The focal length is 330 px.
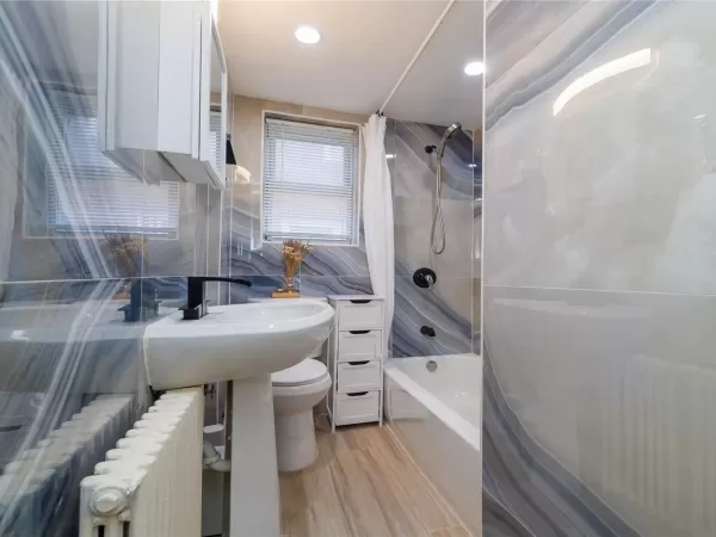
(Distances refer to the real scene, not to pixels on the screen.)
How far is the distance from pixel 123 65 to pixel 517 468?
144 cm

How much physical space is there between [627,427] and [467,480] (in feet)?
2.68

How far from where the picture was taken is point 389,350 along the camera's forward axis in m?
2.46

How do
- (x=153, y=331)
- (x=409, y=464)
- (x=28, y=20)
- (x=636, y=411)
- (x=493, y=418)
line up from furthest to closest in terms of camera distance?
(x=409, y=464) → (x=493, y=418) → (x=153, y=331) → (x=636, y=411) → (x=28, y=20)

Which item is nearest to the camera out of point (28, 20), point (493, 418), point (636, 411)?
point (28, 20)

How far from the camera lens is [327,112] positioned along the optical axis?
7.99 ft

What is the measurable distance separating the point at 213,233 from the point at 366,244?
0.98 m

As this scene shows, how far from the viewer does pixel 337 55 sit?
1819 mm

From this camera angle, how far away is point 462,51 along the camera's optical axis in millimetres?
1726

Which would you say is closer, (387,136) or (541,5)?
(541,5)

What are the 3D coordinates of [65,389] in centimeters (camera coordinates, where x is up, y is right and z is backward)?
(-18, -43, -54)

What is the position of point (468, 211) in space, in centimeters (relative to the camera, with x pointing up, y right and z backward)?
(46, 91, -259)

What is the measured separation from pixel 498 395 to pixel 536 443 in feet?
0.57

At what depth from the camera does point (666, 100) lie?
54 centimetres

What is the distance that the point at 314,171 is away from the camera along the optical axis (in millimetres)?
2493

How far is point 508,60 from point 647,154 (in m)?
0.58

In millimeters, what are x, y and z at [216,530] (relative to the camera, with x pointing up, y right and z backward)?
(-932, -490, -1237)

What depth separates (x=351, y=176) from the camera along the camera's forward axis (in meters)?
2.55

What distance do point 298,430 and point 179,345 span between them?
1170mm

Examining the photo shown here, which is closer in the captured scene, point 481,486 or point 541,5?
point 541,5

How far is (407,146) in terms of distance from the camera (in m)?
2.53

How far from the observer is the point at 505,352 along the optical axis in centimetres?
96
